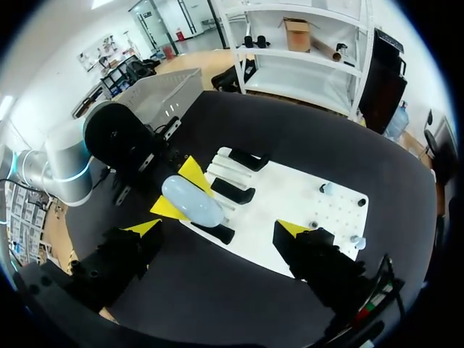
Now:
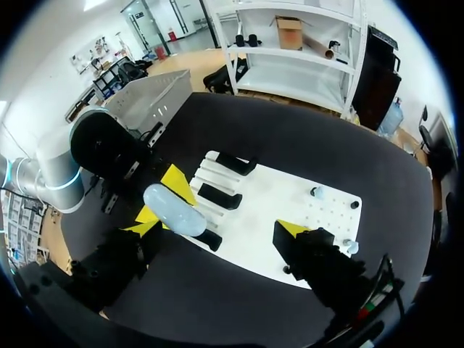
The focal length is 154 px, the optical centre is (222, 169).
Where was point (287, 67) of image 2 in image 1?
[295, 69]
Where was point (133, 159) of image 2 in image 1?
[148, 152]
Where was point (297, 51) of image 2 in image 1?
[305, 53]
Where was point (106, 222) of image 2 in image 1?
[116, 215]
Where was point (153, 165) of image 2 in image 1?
[169, 157]
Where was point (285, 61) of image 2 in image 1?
[293, 63]
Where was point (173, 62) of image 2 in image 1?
[181, 62]
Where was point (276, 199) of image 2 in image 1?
[287, 194]
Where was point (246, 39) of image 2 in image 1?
[254, 40]
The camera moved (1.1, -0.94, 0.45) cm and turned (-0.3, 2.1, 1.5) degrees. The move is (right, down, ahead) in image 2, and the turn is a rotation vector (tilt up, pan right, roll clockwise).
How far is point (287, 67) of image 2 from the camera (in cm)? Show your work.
Match in image 1: (295, 69)
Lens distortion: too large to triangulate
Estimated depth ≈ 137.1 cm
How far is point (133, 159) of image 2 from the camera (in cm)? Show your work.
Match in image 1: (148, 152)
Lens distortion: too large to triangulate
Estimated depth ≈ 16.0 cm
